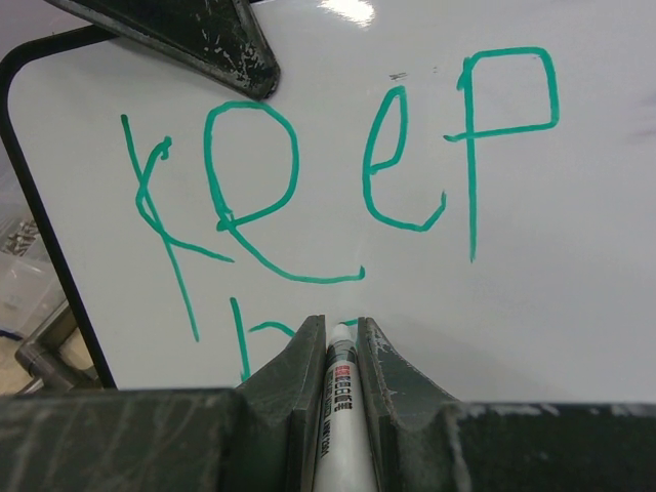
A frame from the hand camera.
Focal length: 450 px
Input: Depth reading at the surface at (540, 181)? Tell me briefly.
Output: The surface at (540, 181) has a depth from the camera of 6.1 in.
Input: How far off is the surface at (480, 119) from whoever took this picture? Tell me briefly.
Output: Seen from the camera, the surface at (480, 119) lies at a depth of 5.9 in.
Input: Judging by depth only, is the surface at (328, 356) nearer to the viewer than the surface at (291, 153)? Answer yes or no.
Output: yes
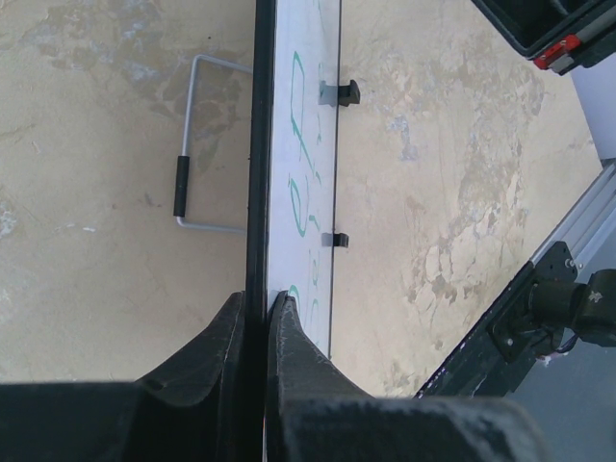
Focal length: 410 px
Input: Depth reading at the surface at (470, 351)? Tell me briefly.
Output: The surface at (470, 351) has a depth from the camera of 21.6 in.
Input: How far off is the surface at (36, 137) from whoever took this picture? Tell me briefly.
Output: Seen from the camera, the surface at (36, 137) lies at a depth of 11.9 in.
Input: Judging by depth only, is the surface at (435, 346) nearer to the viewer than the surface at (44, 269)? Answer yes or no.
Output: no
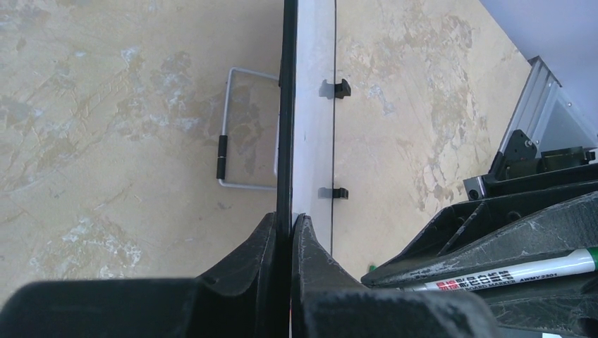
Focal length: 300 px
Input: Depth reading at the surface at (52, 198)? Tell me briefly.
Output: The surface at (52, 198) has a depth from the camera of 12.0 in.
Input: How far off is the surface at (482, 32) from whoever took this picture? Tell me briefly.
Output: Seen from the camera, the surface at (482, 32) lies at a depth of 23.9 in.
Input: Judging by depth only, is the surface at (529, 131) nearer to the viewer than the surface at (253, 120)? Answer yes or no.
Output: no
